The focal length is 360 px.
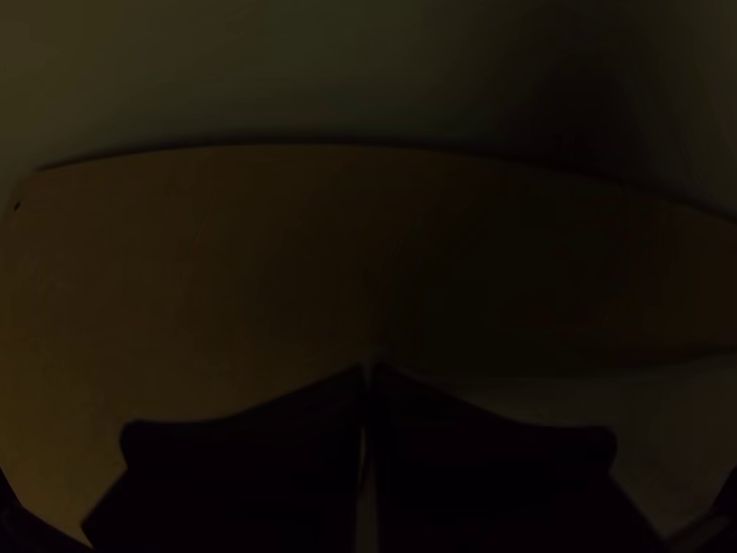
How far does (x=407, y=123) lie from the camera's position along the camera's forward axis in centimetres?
16.8

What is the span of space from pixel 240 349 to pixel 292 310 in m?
0.021

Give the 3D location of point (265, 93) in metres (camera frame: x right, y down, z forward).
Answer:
(-0.051, -0.090, 0.153)

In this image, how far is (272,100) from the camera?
0.515 ft

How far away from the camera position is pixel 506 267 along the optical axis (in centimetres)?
11.8

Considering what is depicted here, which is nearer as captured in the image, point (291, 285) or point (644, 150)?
point (291, 285)

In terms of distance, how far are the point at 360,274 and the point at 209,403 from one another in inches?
2.57

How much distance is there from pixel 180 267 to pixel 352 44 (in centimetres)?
11.5

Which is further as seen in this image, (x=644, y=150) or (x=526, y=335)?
(x=644, y=150)

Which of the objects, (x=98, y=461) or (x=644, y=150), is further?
(x=644, y=150)

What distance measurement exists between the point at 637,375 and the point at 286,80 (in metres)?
0.197

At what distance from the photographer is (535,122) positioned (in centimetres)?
15.9

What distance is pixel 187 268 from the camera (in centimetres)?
11.6

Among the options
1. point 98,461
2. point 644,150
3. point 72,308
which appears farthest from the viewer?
point 644,150

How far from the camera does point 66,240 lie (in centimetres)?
13.8

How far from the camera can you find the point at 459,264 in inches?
4.63

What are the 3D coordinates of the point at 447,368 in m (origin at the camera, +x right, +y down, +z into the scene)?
(0.025, 0.028, 0.106)

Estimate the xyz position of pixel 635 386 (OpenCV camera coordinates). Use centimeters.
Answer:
(10.1, 4.1, 10.1)

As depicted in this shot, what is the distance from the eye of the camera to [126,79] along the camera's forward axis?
13.1 cm

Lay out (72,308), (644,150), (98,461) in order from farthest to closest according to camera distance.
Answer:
(644,150) → (72,308) → (98,461)

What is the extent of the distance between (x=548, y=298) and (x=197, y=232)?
130 mm

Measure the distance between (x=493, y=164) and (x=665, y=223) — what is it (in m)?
0.097

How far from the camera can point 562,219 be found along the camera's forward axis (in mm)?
125
